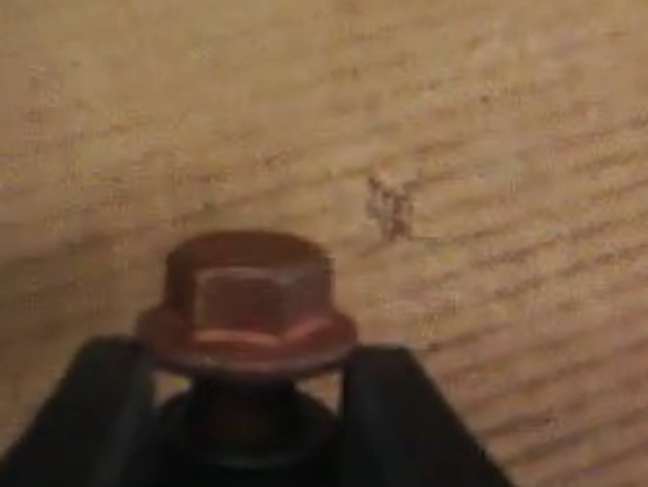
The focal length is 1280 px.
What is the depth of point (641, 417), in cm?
17.4
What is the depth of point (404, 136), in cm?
17.0
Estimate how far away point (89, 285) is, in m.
0.155
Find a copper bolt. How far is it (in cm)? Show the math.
Location: (245, 316)
Opposite edges: (157, 307), (334, 307)
Size in the image = 334 − 157 = 177 px
Real size ≈ 1.6 cm
Distance from the camera = focal length × real size ÷ size in the image = 1280 × 1.6 ÷ 177 = 11.6 cm
